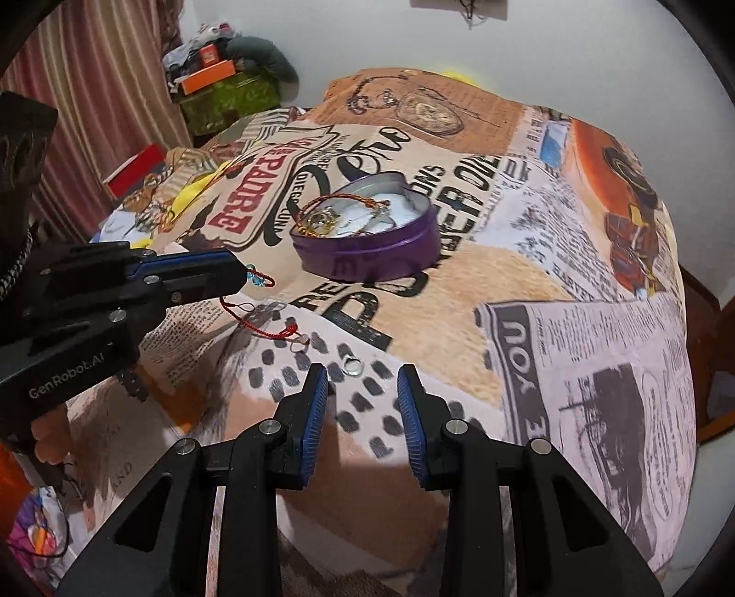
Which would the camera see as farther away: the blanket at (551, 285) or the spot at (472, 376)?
the blanket at (551, 285)
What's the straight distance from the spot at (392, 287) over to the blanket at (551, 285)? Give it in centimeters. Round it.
12 cm
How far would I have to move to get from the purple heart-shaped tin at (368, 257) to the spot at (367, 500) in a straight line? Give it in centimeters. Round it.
13 cm
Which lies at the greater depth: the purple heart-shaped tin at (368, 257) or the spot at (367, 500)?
the purple heart-shaped tin at (368, 257)
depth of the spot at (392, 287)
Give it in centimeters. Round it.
16 cm
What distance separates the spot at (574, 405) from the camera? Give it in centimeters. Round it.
13 cm
